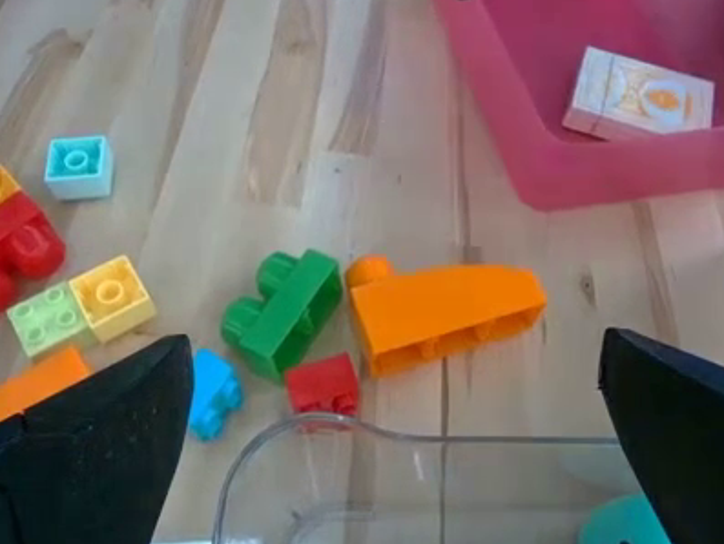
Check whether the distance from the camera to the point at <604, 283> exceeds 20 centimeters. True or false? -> true
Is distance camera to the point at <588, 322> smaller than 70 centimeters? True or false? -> true
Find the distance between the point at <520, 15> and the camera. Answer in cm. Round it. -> 47 centimeters
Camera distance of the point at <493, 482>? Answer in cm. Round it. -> 29 centimeters
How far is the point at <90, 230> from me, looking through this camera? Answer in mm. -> 347 millimeters
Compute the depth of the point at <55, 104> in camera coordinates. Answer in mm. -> 398 millimeters
